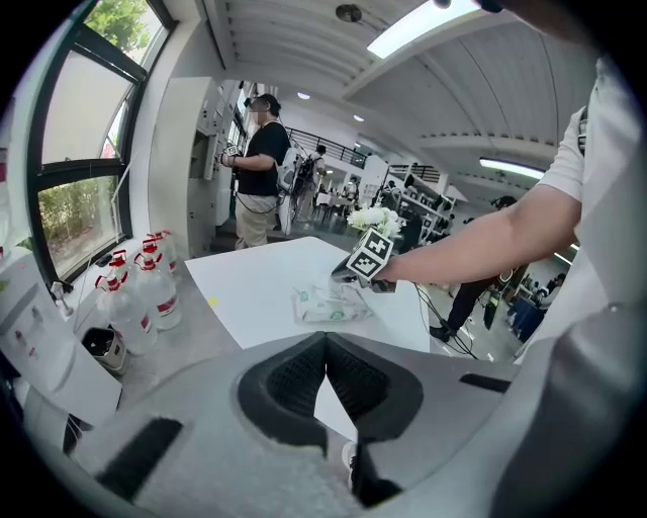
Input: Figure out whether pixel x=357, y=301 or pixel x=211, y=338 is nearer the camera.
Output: pixel x=357, y=301
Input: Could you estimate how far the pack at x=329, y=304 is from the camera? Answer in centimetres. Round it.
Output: 37
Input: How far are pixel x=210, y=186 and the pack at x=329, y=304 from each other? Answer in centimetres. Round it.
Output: 194
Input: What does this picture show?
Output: A wide-angle view over a dark gripper shows a white table with a plastic packet on it, an arm reaching in with a patterned marker near the hand, bottles by a window, and people in a large indoor space.
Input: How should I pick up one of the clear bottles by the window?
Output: Grip it firmly and keep it upright, since it may be heavy if it's full.
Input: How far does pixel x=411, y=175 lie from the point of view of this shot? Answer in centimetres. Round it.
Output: 238
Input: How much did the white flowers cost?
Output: Can't tell from the photo.
